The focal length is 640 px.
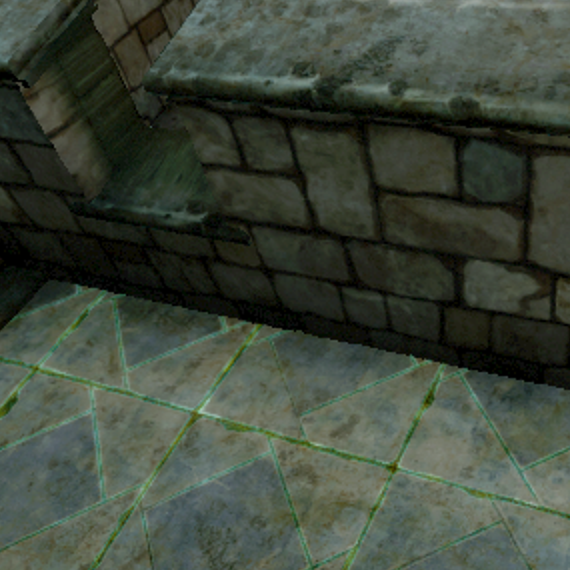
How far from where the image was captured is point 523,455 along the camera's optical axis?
2963mm

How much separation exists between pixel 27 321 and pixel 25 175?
1064mm

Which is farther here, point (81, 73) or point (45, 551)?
point (81, 73)

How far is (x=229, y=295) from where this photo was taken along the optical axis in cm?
399

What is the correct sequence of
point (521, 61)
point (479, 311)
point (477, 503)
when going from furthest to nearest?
point (479, 311) → point (477, 503) → point (521, 61)

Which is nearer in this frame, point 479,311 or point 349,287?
point 479,311

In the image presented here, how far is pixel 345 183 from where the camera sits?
2.88 m

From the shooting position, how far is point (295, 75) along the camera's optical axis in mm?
2677

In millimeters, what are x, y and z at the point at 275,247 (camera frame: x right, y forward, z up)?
(-22, 3443, 185)

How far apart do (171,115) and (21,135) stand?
2444 mm

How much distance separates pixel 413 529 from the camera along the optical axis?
2.87 metres

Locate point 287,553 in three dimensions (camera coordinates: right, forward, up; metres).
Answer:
(0.02, 2.97, -1.27)

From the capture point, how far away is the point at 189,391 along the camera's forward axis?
12.6ft

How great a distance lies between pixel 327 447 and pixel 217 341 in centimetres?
109

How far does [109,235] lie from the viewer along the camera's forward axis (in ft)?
13.5

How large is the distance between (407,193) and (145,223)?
63.9 inches

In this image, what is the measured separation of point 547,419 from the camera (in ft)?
10.0

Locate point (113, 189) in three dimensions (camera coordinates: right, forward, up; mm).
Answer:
(-920, 3969, 521)

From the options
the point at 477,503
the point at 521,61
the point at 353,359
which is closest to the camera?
the point at 521,61

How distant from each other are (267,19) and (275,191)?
0.73m

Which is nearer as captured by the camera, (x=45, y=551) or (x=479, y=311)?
(x=479, y=311)

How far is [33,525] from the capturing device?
348cm

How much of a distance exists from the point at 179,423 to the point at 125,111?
5.98 feet
